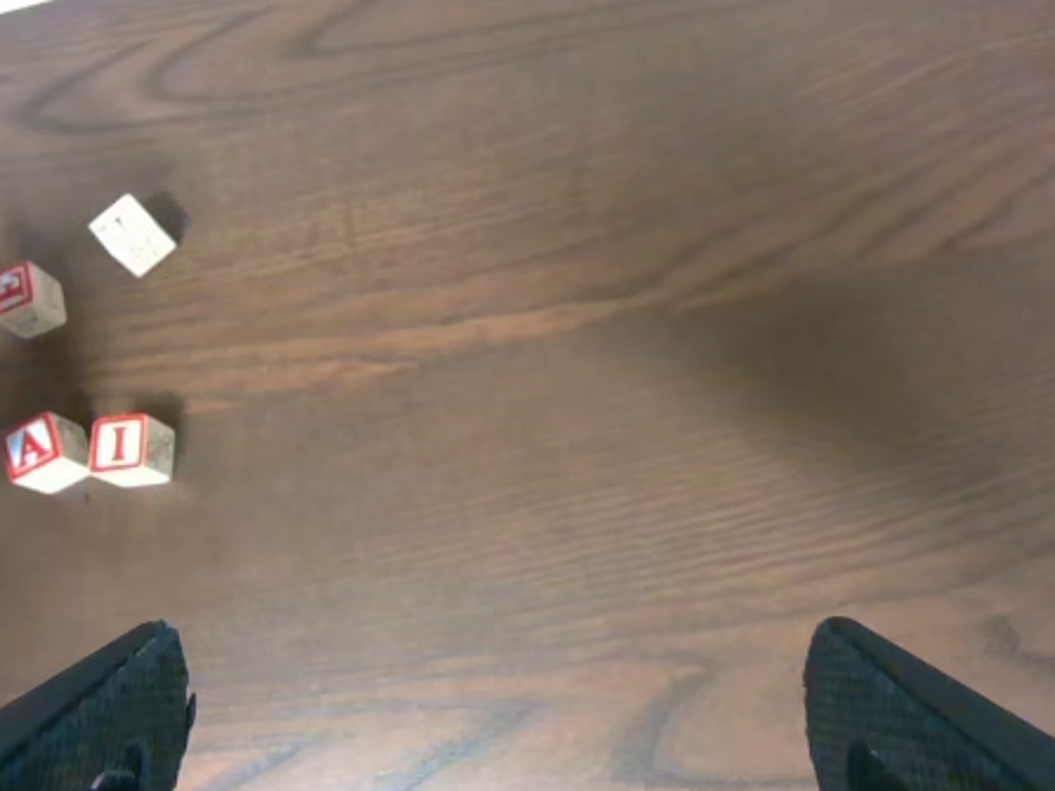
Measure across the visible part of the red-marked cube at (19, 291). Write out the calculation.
Actual size ≈ 4.0 cm
Edges: (10, 268), (37, 333)
Size in pixels = √((37 - 10)² + (333 - 268)²) = 70 px
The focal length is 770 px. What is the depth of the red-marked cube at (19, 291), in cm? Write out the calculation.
Distance = focal length × actual size / size in pixels = 770 × 4.0 / 70 = 44.0 cm
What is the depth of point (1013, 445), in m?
0.366
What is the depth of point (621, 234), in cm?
43.2
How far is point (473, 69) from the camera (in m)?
0.485
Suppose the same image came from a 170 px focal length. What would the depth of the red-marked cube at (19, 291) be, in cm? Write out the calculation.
Distance = focal length × actual size / size in pixels = 170 × 4.0 / 70 = 9.7 cm
